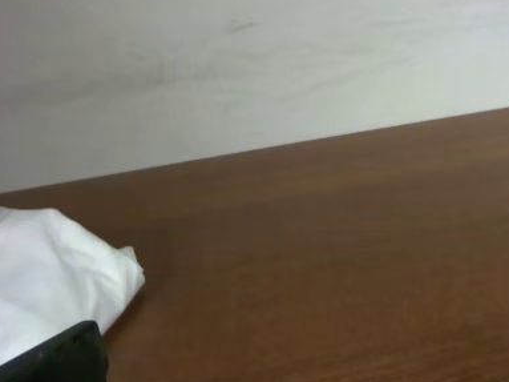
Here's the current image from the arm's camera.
**Question:** Say whether the cloth located at x=4, y=274 is left of the gripper. (yes/no)
**Answer:** Yes

